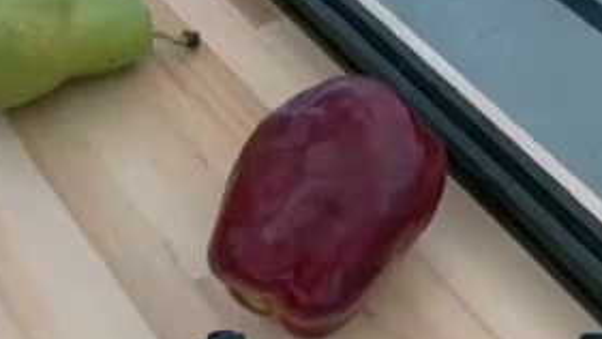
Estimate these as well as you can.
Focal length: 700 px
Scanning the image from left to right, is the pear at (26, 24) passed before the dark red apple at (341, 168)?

yes

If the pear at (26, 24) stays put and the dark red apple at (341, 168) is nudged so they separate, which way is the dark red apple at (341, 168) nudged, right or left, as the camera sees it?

right

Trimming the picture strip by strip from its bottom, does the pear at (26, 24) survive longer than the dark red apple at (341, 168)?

yes

